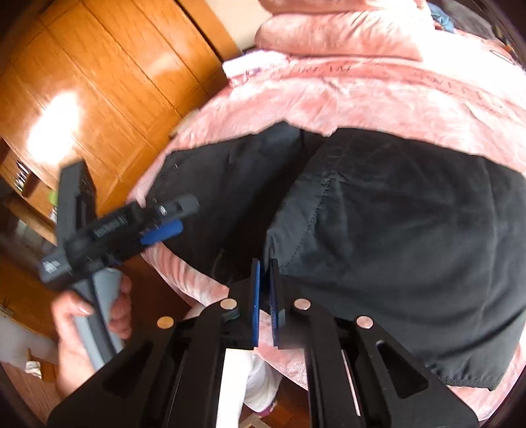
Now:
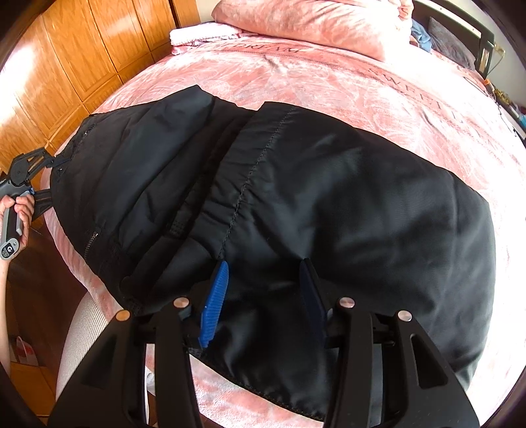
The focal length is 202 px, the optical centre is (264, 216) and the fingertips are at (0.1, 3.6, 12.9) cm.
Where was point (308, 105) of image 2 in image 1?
[377, 124]
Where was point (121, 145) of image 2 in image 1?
[231, 177]
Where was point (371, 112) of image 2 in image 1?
[428, 120]
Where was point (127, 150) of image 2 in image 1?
[238, 181]
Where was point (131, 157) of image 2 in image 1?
[245, 186]
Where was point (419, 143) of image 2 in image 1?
[470, 140]
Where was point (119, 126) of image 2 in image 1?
[220, 160]
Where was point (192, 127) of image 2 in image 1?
[292, 157]
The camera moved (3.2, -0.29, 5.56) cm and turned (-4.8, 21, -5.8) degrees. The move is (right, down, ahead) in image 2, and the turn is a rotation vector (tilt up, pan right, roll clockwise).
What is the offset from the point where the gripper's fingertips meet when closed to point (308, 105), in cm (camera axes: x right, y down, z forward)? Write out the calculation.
Match in image 1: (377, 124)
Lens distortion: large, but it has little effect on this depth
Without the rotation = (377, 124) rotated by (4.8, -21, 5.8) degrees = (304, 124)
Parallax in y = 124 - 105 = 19 px
Pixels from centre = 124 - 216 = -92 px
Depth = (focal length * move down - pixels from centre * move ahead) / parallax = (202 * (-0.29) - (-92) * 5.56) / 19 = (-58.58 - (-511.52)) / 19 = 452.94 / 19 = 23.8 cm
Right of the camera: about 5.9 cm
Down from the camera: about -14.9 cm
Offset = (right, down, depth) - fingertips = (5.9, -14.9, 23.8) - (0.1, 3.6, 12.9) = (5.8, -18.5, 10.9) cm
Would the fingertips close on that exact spot? no
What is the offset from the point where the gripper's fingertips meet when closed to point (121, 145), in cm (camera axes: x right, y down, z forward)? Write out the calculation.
Match in image 1: (231, 177)
Lens distortion: too large to triangulate
Depth: about 17.3 cm
Right of the camera: about -15.9 cm
Down from the camera: about -7.8 cm
Offset = (right, down, depth) - fingertips = (-15.9, -7.8, 17.3) - (0.1, 3.6, 12.9) = (-16.0, -11.4, 4.4) cm
Would the fingertips close on that exact spot? no
